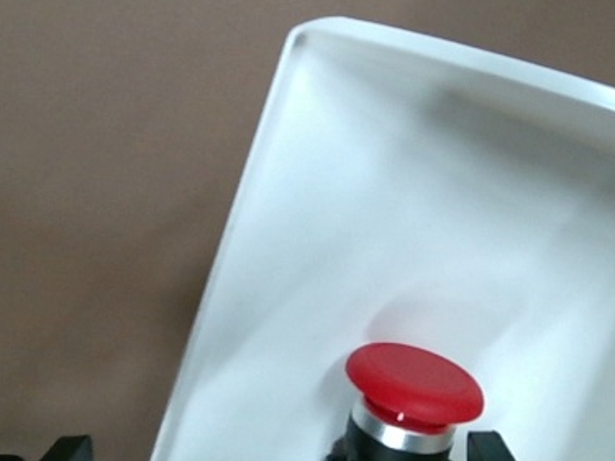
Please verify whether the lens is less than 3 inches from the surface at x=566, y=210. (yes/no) no
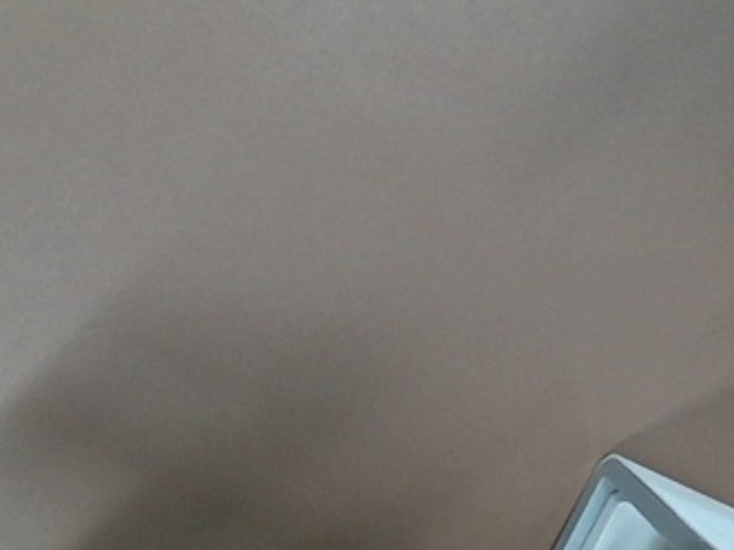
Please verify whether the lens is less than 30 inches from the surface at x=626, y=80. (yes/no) yes
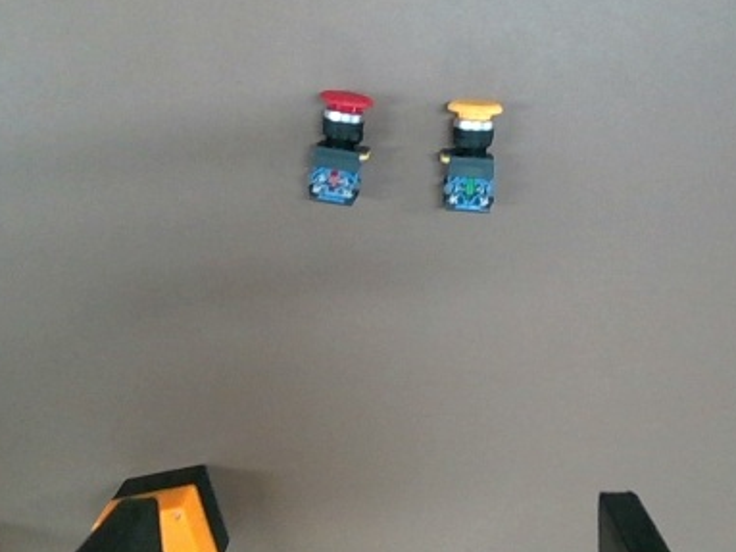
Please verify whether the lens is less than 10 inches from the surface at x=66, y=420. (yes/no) no
